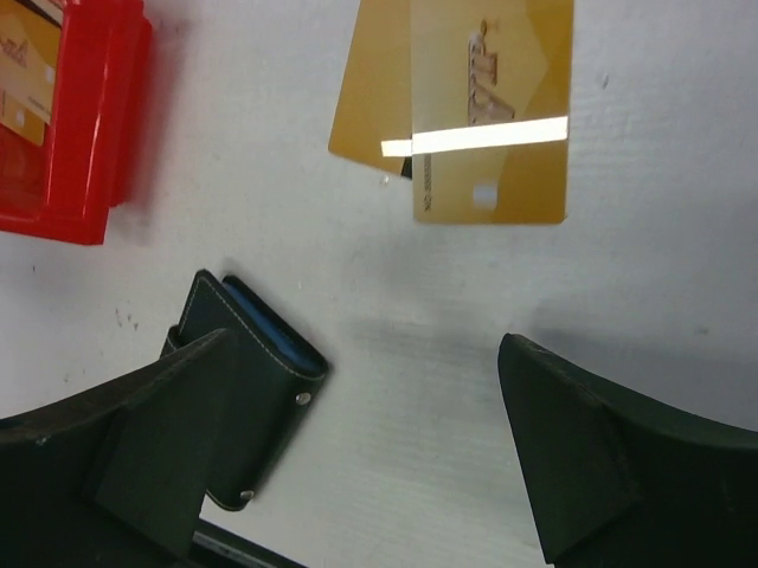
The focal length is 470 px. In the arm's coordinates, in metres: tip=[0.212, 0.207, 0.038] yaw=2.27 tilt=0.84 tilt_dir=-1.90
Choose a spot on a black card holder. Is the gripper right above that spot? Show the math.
Black card holder: pixel (280, 372)
Spot straight below the gripper: (418, 315)
Offset right in the picture ≈ -0.054 m
Offset up in the picture ≈ -0.028 m
Picture right, in the arm's axes = (cos(yaw), sin(yaw)) = (cos(2.27), sin(2.27)) = (-0.644, 0.765)
Picture up, in the arm's axes = (-sin(yaw), cos(yaw)) = (-0.765, -0.644)
Move = offset right × picture right + offset up × picture up = -0.054 × (-0.644, 0.765) + (-0.028) × (-0.765, -0.644) = (0.056, -0.023) m
Goal = tip + move = (0.212, 0.207) + (0.056, -0.023) = (0.268, 0.184) m
Distance to move = √(0.056² + (-0.023)²) = 0.061 m
Lined up (within 0.02 m)? 0.061 ≥ 0.02, so no
